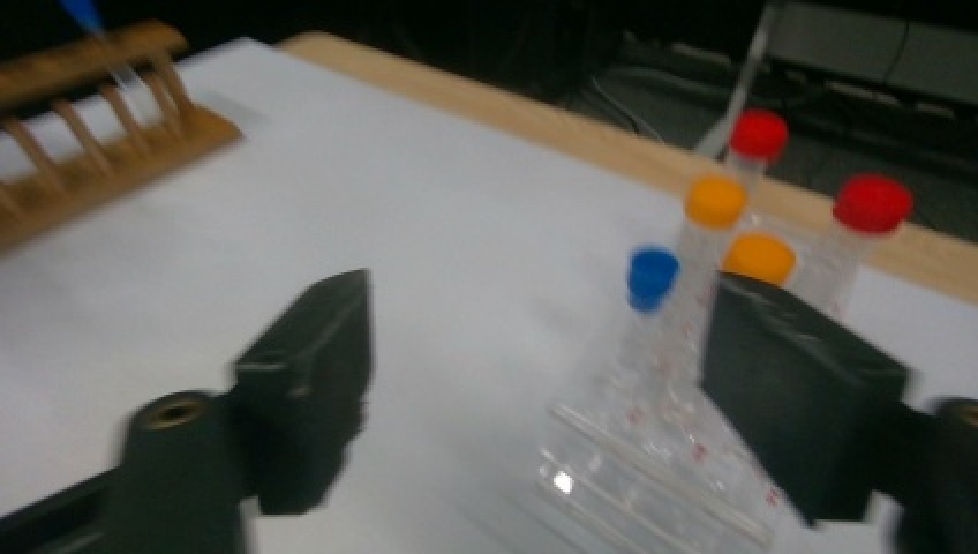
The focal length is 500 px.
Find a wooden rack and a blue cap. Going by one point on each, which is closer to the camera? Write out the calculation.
Wooden rack: pixel (77, 183), depth ≈ 37.2 cm
Blue cap: pixel (653, 271), depth ≈ 16.5 cm
Compare the depths: 16.5 < 37.2
Answer: blue cap
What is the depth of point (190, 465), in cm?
5.2
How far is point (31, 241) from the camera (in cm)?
35.0
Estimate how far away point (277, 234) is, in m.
0.355
